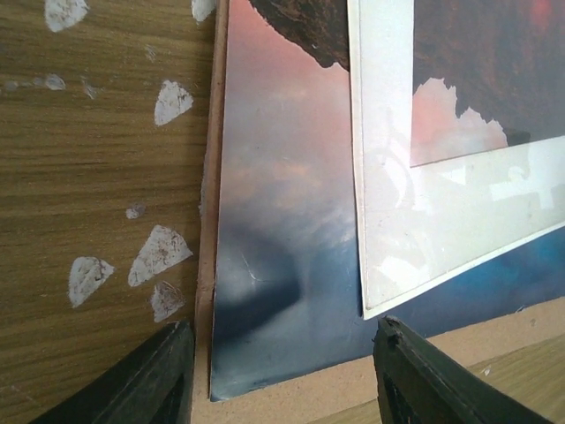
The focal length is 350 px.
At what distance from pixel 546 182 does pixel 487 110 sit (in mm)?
67

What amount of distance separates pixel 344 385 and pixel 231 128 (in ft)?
0.332

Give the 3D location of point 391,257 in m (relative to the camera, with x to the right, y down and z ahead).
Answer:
(0.040, 0.015, 0.126)

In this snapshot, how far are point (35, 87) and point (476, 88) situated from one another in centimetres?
14.2

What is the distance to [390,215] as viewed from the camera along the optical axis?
0.122 m

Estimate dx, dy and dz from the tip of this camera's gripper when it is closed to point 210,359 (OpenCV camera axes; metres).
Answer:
(-0.020, 0.006, 0.001)

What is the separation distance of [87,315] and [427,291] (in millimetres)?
121

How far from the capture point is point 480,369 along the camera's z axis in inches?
7.21

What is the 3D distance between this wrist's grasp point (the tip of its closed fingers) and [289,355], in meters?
0.018

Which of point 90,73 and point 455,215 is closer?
point 90,73

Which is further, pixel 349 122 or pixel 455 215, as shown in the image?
pixel 455 215

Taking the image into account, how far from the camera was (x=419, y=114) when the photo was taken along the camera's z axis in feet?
0.394

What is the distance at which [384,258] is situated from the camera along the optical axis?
12.4 cm

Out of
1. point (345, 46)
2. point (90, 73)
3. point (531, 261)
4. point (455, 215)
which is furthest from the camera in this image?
point (531, 261)

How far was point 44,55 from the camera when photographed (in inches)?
2.76

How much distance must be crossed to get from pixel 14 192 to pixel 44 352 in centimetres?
3.8

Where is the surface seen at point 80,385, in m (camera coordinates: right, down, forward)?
(-0.050, 0.042, 0.085)

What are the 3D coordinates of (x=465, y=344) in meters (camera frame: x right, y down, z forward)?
(0.090, 0.063, 0.167)

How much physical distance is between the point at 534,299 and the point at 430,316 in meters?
0.089

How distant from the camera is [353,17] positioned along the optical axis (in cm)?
10.0

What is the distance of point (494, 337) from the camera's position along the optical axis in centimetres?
17.9

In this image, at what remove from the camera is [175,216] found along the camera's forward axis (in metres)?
0.089

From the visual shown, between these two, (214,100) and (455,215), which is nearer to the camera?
(214,100)

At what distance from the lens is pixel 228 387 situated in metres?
0.101

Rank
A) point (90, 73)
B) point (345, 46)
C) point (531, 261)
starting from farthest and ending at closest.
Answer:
point (531, 261), point (345, 46), point (90, 73)

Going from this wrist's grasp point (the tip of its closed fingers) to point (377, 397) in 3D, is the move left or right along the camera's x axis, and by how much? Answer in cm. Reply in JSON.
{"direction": "right", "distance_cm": 2.2}

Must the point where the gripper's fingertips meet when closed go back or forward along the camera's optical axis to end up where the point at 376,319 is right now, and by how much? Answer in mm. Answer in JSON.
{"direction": "forward", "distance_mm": 33}
